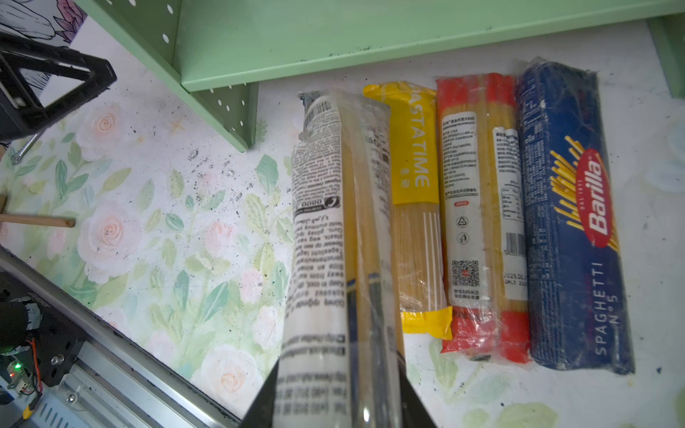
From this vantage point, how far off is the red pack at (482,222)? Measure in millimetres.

about 233 millimetres

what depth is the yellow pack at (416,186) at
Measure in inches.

about 9.8 inches

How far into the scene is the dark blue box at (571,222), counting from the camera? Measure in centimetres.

about 20.8 centimetres

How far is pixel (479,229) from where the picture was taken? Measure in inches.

about 9.2 inches

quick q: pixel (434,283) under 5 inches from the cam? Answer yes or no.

no

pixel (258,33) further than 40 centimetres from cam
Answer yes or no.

no

